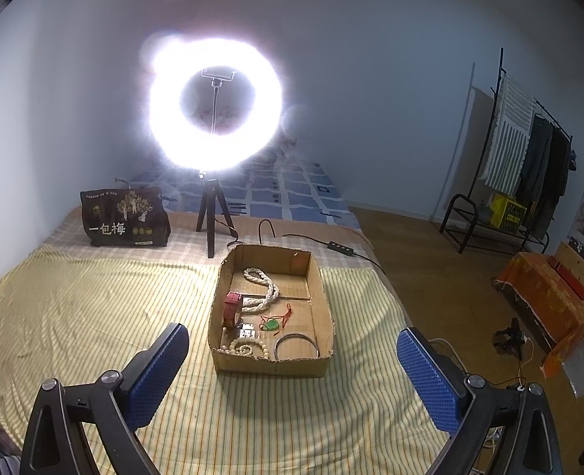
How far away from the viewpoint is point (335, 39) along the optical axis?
135.0 centimetres

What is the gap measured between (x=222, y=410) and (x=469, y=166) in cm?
248.5

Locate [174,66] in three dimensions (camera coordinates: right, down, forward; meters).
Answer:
(-0.234, -0.348, 0.380)

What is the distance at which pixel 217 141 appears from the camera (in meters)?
0.497

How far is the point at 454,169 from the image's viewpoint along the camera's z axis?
6.079 feet

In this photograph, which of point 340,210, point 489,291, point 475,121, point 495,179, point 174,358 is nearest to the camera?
point 174,358

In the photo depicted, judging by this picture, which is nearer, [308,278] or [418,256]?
[308,278]

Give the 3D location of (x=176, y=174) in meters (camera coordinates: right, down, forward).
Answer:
(-0.561, -0.311, 1.107)

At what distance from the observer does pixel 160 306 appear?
0.402m

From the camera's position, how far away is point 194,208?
0.800 meters

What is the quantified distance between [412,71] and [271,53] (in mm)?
1046

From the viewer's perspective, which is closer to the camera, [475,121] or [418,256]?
[418,256]

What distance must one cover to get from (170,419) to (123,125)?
3.644 ft

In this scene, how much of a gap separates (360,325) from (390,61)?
1.873 meters

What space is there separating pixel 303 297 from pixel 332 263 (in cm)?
15.8

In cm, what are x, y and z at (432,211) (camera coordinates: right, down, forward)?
(129.8, -25.8, 205.9)

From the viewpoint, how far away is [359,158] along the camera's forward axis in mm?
1830

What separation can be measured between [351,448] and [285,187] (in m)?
1.037

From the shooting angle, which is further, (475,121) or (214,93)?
(475,121)

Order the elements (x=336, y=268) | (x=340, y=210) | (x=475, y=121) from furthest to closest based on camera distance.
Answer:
1. (x=475, y=121)
2. (x=340, y=210)
3. (x=336, y=268)

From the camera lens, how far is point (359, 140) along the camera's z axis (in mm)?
1756

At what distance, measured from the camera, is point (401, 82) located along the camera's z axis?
4.949ft

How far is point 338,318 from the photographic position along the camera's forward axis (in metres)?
0.446
